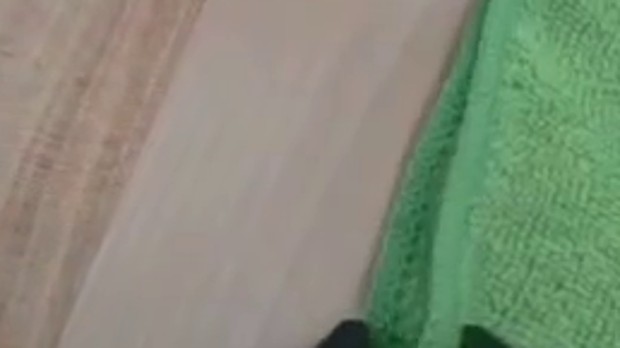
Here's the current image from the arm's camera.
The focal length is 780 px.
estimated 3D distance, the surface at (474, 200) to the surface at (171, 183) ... 0.044 meters
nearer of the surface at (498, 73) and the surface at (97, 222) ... the surface at (97, 222)
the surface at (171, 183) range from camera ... 0.108 meters
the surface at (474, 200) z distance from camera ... 0.117 meters
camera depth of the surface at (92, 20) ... 0.114 meters
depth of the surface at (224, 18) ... 0.122 meters
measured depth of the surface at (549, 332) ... 0.113 meters
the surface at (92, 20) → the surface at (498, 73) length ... 0.064 meters
